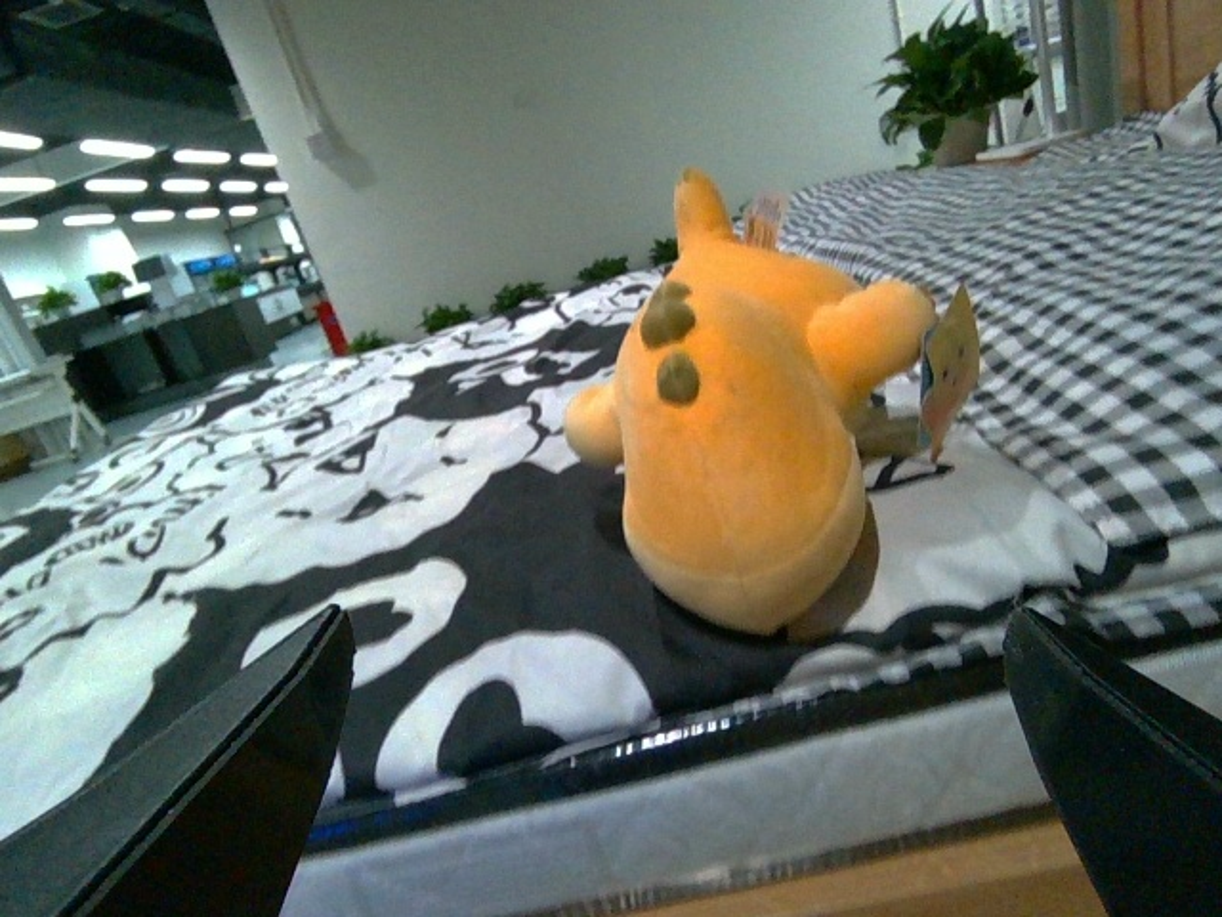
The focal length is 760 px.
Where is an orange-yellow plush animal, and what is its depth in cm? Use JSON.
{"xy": [757, 352], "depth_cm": 28.4}
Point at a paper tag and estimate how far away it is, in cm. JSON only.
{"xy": [940, 392], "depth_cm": 35.6}
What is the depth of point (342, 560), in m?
0.50
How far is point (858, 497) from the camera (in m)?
0.29
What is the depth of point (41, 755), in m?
0.38
